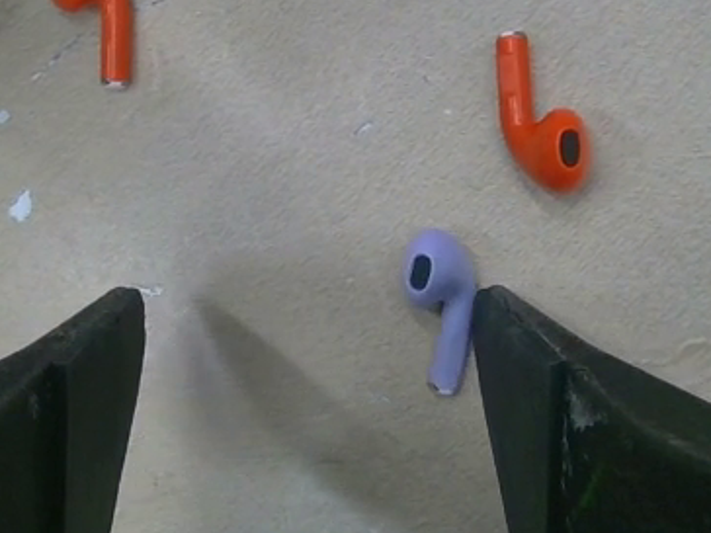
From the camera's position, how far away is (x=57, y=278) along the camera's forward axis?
172mm

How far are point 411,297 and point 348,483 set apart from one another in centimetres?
4.2

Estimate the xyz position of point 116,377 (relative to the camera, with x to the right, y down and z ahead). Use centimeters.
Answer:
(-4.0, 1.9, 12.8)

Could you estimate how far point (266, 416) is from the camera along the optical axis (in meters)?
0.166

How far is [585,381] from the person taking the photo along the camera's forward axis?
3.86 inches

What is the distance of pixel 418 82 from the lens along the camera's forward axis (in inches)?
6.06

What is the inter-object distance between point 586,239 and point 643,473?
0.080 m

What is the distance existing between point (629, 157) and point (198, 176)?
0.088 m

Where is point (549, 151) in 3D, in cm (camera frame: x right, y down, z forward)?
(3.4, -2.0, 13.7)

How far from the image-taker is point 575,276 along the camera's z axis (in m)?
0.152

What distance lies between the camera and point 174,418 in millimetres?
170

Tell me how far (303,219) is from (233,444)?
5.1cm

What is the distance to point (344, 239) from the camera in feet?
0.523

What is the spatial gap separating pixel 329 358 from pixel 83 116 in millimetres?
77

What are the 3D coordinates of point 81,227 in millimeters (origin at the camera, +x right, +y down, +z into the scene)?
(-62, -9, 170)

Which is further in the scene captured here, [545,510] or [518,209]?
[518,209]

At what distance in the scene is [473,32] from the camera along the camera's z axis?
151 millimetres

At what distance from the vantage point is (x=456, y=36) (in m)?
0.152

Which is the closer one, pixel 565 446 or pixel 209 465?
pixel 565 446

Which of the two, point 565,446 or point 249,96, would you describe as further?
point 249,96

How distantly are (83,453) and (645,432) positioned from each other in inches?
2.97
